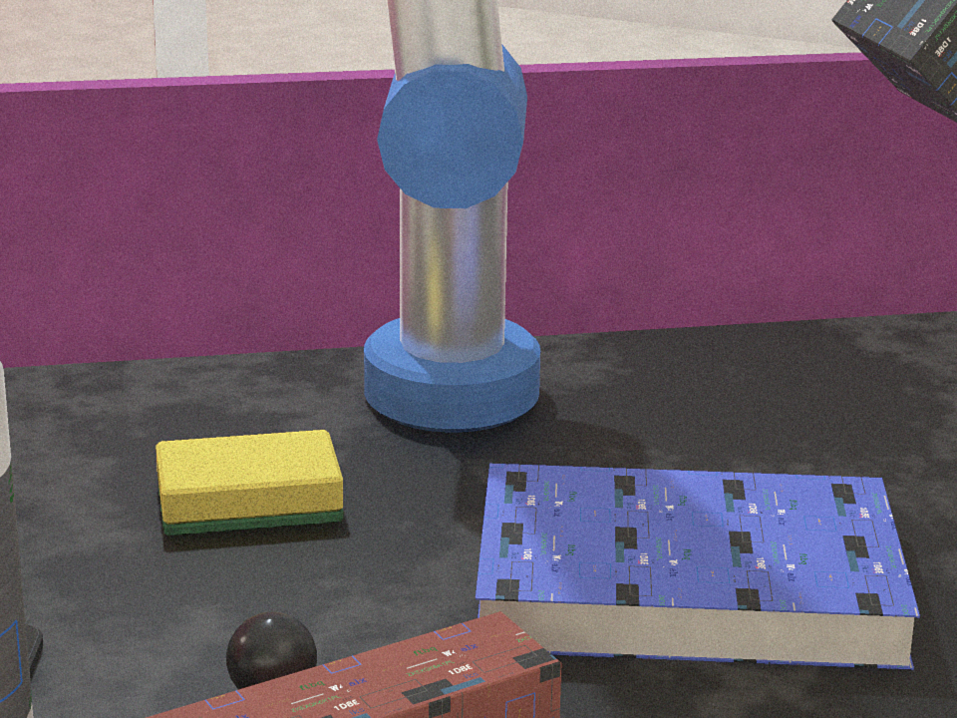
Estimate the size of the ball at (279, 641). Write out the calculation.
Physical size ≈ 3.8 cm
Opposite edges: (226, 658), (310, 633)
Size in the image = √((310 − 226)² + (658 − 633)²) = 88 px
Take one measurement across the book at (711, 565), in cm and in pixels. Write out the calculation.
Physical size ≈ 20.0 cm
Opposite edges: (480, 556), (907, 574)
Size in the image = √((907 − 480)² + (574 − 556)²) = 427 px
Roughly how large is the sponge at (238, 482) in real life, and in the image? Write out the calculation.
Physical size ≈ 9.2 cm
Opposite edges: (159, 488), (341, 475)
Size in the image = √((341 − 159)² + (488 − 475)²) = 182 px
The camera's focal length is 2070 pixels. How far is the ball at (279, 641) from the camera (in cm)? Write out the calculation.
Distance from the camera = focal length × physical size / size in the image = 2070 × 3.8 / 88 = 89.4 cm
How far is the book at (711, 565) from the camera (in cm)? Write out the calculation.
Distance from the camera = focal length × physical size / size in the image = 2070 × 20.0 / 427 = 97.0 cm
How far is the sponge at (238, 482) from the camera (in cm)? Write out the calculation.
Distance from the camera = focal length × physical size / size in the image = 2070 × 9.2 / 182 = 104.6 cm
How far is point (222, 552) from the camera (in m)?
1.036
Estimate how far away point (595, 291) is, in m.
1.480
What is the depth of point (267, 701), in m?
0.854
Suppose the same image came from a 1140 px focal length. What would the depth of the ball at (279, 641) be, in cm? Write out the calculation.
Distance from the camera = focal length × physical size / size in the image = 1140 × 3.8 / 88 = 49.2 cm
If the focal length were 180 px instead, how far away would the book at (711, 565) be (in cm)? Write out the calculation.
Distance from the camera = focal length × physical size / size in the image = 180 × 20.0 / 427 = 8.4 cm
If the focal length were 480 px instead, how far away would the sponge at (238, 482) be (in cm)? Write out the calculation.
Distance from the camera = focal length × physical size / size in the image = 480 × 9.2 / 182 = 24.3 cm
